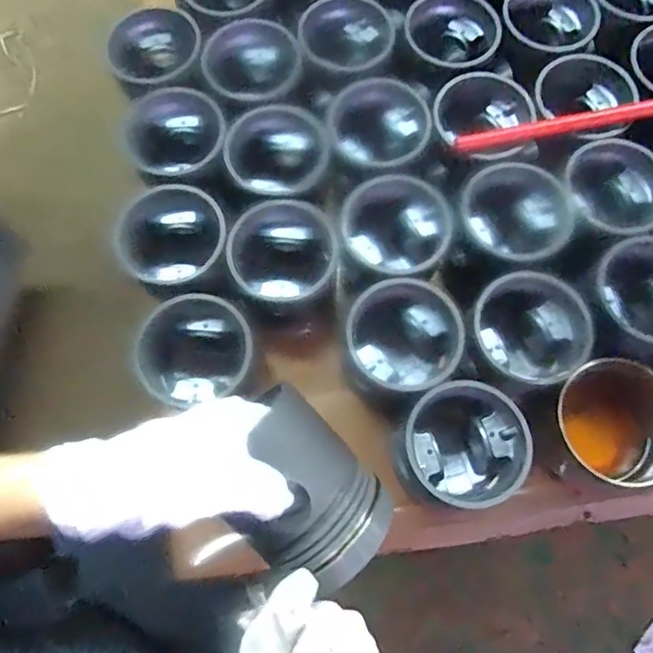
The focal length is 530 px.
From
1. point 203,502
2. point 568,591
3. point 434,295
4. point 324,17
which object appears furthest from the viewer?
point 568,591

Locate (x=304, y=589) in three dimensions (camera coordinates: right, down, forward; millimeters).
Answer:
(-12, 143, 286)

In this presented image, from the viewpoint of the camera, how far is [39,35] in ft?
5.51

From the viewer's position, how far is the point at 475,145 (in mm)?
457

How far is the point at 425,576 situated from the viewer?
125.3 centimetres

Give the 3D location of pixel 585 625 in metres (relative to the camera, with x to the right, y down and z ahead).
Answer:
(0.592, 0.683, 1.204)

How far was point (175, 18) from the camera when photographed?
0.52 metres

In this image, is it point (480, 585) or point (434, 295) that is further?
point (480, 585)

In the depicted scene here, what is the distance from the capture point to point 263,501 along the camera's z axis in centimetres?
28.9

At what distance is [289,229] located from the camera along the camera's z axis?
46.2 centimetres

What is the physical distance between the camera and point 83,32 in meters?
1.66

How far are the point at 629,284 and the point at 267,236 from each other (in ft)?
1.06

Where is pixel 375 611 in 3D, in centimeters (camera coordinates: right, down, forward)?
(11.5, 67.3, 124.1)

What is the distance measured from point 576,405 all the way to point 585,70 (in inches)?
12.36

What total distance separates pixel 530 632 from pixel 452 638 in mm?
175

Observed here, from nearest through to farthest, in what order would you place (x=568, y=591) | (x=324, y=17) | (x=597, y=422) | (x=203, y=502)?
(x=203, y=502) < (x=597, y=422) < (x=324, y=17) < (x=568, y=591)

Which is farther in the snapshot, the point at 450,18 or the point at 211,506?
the point at 450,18

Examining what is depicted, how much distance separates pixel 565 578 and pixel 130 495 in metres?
1.22

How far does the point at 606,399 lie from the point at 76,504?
17.20 inches

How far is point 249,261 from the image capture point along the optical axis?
479 millimetres

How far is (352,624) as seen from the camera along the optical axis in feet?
1.03

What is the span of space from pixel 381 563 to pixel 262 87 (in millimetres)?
1111

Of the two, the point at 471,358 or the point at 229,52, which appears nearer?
the point at 471,358
